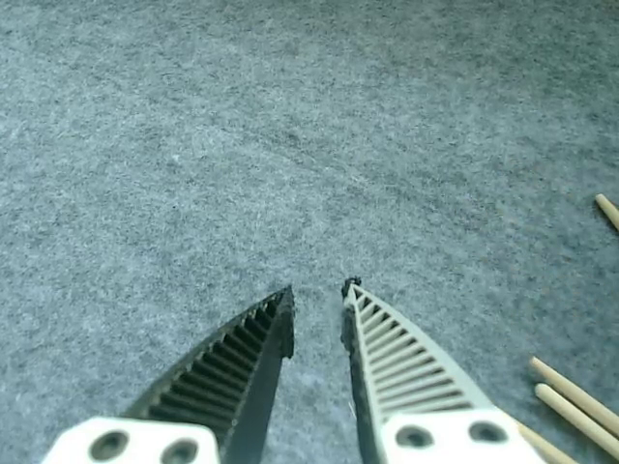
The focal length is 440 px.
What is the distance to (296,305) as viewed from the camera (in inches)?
7.12

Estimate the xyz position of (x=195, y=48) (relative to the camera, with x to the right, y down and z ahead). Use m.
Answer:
(-0.067, -0.108, 0.258)

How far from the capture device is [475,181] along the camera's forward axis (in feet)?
0.687

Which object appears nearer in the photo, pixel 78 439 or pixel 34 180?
pixel 78 439

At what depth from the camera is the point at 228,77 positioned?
0.246 meters

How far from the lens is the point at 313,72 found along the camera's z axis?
0.247 metres

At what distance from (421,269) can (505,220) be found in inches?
1.85

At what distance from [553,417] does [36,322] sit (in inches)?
8.05

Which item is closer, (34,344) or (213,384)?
(213,384)

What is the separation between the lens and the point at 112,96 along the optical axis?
241mm

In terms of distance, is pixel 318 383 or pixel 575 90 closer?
pixel 318 383

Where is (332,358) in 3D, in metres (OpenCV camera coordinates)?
(0.009, 0.049, 0.171)

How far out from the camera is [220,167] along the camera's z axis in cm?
21.6

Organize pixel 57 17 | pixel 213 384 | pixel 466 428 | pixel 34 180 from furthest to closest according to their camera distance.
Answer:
pixel 57 17
pixel 34 180
pixel 213 384
pixel 466 428

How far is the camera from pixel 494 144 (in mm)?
220

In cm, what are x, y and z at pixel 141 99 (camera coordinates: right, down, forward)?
(-9.1, -7.3, 23.9)

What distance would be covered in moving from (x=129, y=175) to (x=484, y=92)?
0.191 meters

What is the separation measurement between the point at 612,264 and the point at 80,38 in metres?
0.308

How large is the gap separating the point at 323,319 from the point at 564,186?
13.2cm

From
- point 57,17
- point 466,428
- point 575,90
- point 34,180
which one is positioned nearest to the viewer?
point 466,428

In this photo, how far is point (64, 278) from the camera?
0.189 m

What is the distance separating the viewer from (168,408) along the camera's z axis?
84mm

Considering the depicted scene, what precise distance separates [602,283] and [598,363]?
35 mm
